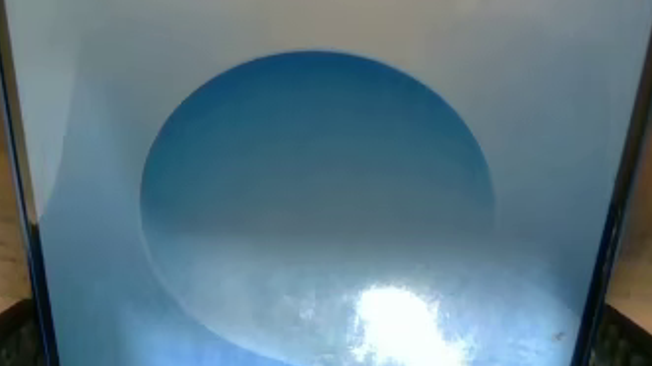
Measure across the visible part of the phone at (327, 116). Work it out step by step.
True span ≈ 7.3 cm
Edge pixels: (6, 116), (647, 116)
Span in the image = 647 - 6 = 641 px
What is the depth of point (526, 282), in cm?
8.0
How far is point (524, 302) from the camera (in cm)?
8.1
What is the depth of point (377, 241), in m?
0.078
